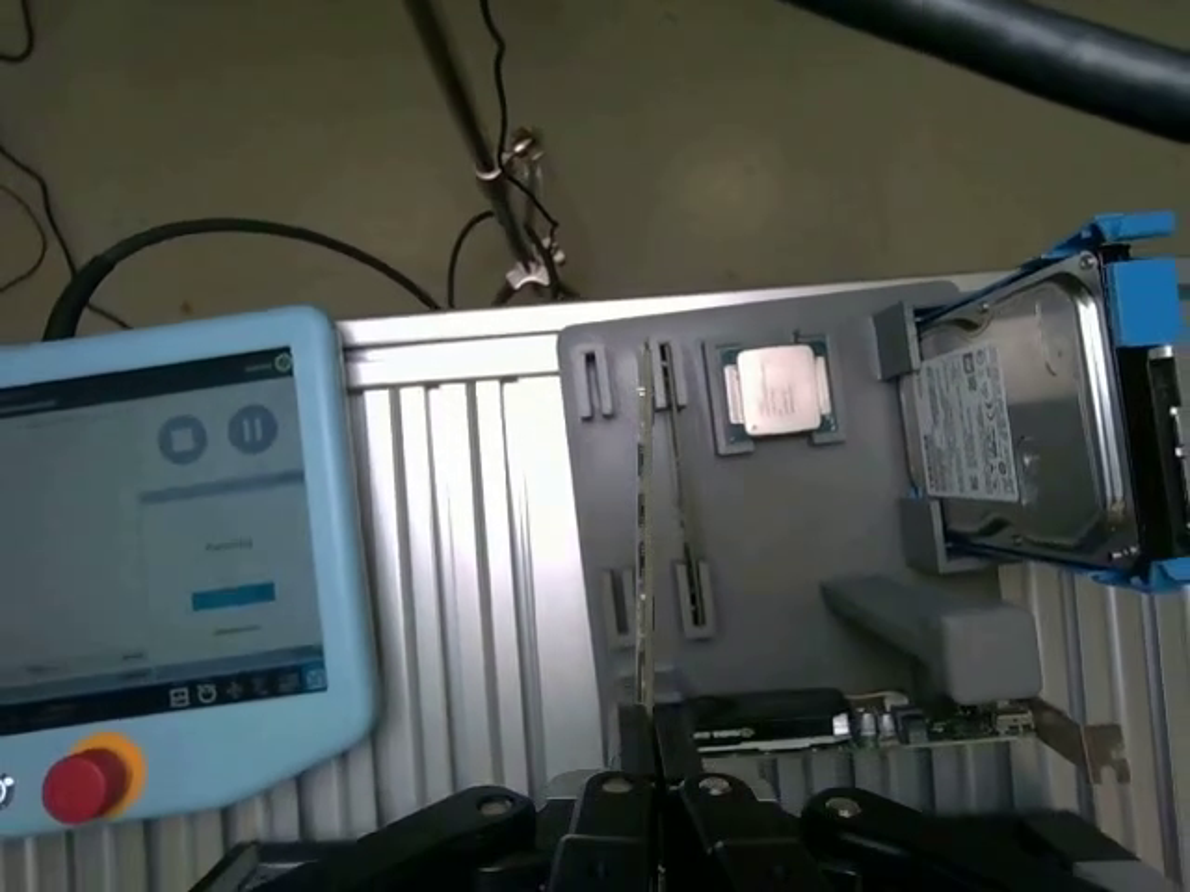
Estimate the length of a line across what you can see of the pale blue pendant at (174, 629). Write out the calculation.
Real size ≈ 22.5 cm
Endpoints: (140, 330), (195, 808)
Apparent size = √((195 − 140)² + (808 − 330)²) = 481 px
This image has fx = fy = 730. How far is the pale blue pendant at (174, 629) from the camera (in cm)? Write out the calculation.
Distance from the camera = focal length × real size / apparent size = 730 × 22.5 / 481 = 34.1 cm
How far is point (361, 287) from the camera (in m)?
1.246
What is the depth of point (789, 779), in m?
0.371
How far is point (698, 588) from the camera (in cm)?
34.7
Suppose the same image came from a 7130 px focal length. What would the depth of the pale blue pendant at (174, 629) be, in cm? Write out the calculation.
Distance from the camera = focal length × real size / apparent size = 7130 × 22.5 / 481 = 333.5 cm
